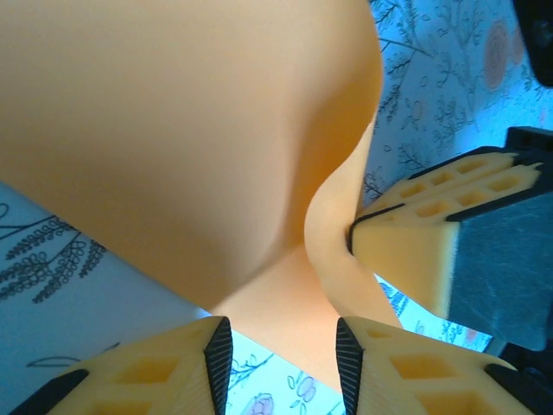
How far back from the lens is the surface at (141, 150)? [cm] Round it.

8

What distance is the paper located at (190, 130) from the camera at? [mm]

85

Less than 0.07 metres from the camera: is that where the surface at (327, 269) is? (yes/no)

No.

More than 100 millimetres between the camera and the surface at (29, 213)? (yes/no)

No.

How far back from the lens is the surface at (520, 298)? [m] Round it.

0.11

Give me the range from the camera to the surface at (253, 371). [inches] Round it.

5

